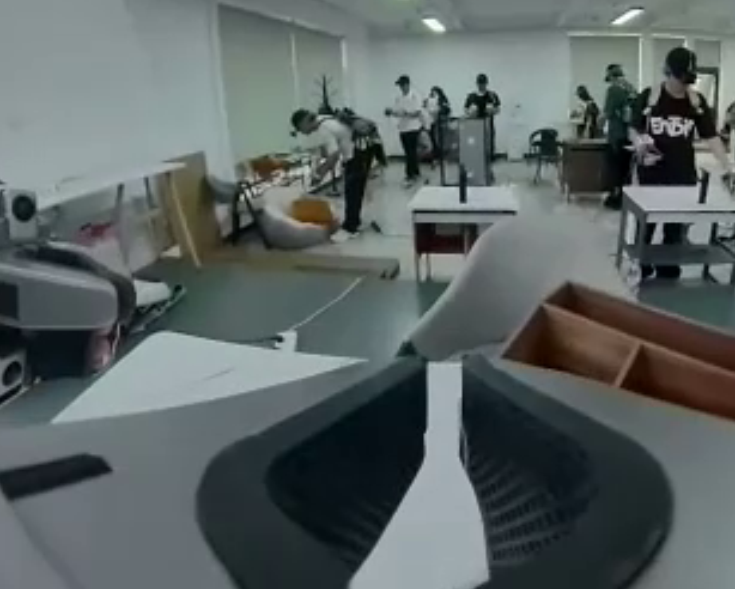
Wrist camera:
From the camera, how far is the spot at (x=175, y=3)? Measured from the camera, the spot at (x=175, y=3) is 7.8 feet away.
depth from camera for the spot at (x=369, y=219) The spot at (x=369, y=219) appears at a camera distance of 13.3 feet.
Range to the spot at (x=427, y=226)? The spot at (x=427, y=226) sits 7.1 feet from the camera.
